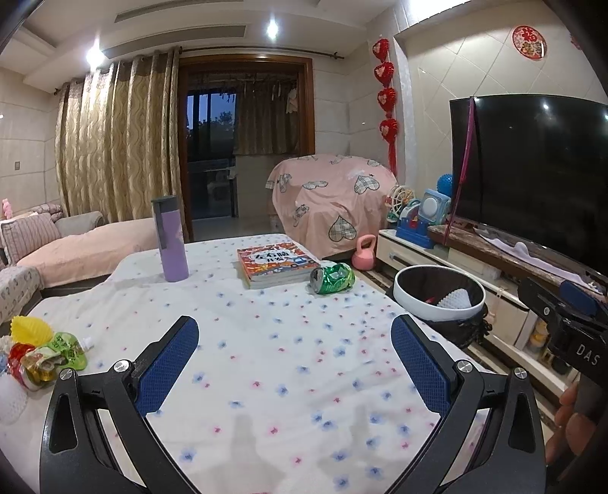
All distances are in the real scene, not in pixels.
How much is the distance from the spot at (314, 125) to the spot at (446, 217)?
Approximately 174.4 centimeters.
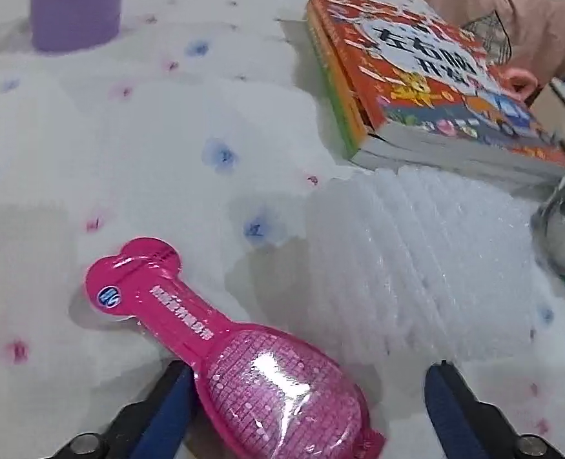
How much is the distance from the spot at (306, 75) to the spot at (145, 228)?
Approximately 14.5 centimeters.
